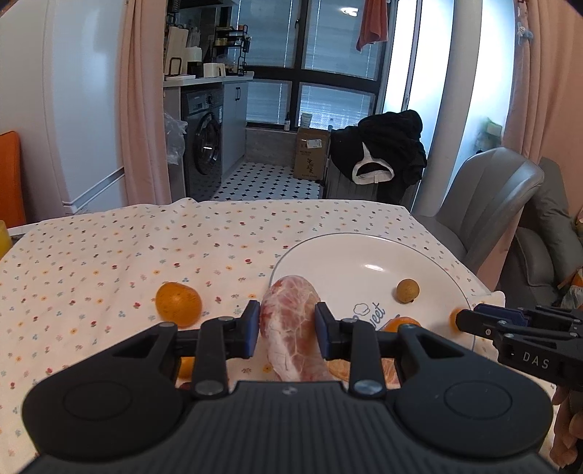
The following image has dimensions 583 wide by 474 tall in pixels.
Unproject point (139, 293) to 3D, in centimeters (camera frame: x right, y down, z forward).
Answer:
(-16.0, 5.3, 25.6)

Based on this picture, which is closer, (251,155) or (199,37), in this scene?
(199,37)

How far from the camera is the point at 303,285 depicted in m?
0.161

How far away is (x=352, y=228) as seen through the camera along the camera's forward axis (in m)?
0.413

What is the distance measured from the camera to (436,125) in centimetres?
104.5

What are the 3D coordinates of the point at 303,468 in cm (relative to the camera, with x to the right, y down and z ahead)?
(0.3, 4.0, 3.6)

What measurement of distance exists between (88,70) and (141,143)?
0.419 meters

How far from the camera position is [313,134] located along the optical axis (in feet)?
7.607

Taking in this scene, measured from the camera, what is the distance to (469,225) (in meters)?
0.968

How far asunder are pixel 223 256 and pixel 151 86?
1.003 metres

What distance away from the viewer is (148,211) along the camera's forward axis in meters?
0.389

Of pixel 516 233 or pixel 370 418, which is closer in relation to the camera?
pixel 370 418

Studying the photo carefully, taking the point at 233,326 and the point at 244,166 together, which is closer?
the point at 233,326

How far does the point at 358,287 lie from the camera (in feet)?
0.952

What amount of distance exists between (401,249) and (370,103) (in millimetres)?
2577

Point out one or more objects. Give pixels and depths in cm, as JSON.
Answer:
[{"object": "plate", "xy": [327, 252], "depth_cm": 30.4}, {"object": "peeled pomelo wedge", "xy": [292, 328], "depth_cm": 13.5}, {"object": "mandarin", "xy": [179, 304], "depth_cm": 21.9}]

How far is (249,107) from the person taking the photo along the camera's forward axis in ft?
8.344

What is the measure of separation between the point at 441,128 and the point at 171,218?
117.8 centimetres
